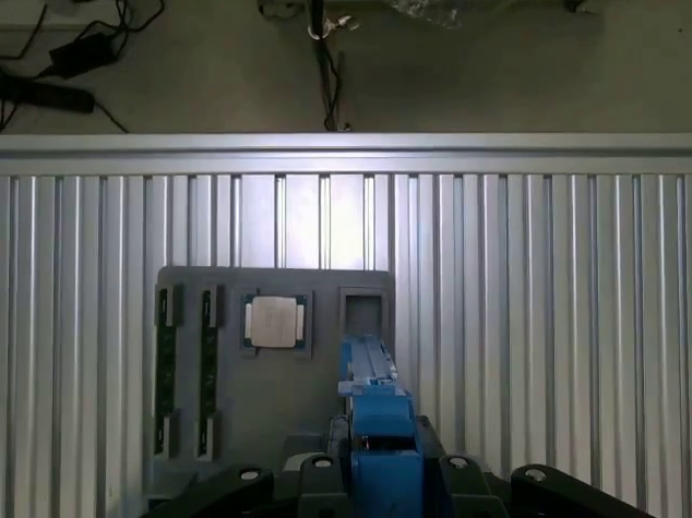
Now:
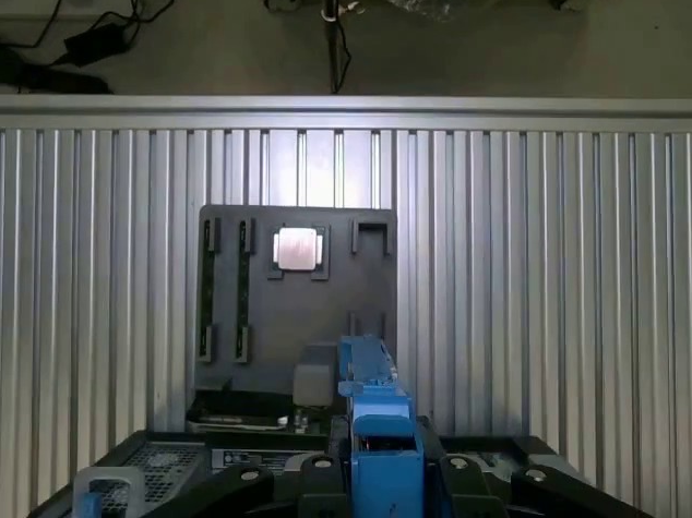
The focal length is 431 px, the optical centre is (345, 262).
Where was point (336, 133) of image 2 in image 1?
[322, 177]
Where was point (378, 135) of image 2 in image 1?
[372, 179]
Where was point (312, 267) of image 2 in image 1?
[292, 344]
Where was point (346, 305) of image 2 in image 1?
[334, 388]
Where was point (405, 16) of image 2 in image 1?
[409, 22]
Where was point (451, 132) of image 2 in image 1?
[459, 175]
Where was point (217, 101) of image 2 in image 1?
[179, 141]
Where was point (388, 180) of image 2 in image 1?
[383, 234]
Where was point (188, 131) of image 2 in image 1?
[145, 177]
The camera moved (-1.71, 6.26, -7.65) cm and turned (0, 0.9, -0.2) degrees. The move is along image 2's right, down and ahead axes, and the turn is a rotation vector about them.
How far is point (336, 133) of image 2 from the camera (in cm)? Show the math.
In image 1: (322, 177)
Lens distortion: small
Corrected for the turn = (322, 177) rotated by (0, -0.9, 0.2) degrees = (316, 177)
Disparity in y = 177 - 133 = 44 px
Pixels from centre = 177 - 262 = -85 px
Depth = (focal length * move down - pixels from centre * move ahead) / disparity = (431 * 6.26 - (-85) * (-7.65)) / 44 = (2698.06 - 650.25) / 44 = 2047.81 / 44 = 46.5 cm
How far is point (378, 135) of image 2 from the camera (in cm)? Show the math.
In image 1: (372, 179)
Lens distortion: small
Corrected for the turn = (372, 179) rotated by (0, -0.9, 0.2) degrees = (365, 179)
Disparity in y = 179 - 135 = 44 px
Pixels from centre = 179 - 262 = -83 px
Depth = (focal length * move down - pixels from centre * move ahead) / disparity = (431 * 6.26 - (-83) * (-7.65)) / 44 = (2698.06 - 634.95) / 44 = 2063.11 / 44 = 46.9 cm
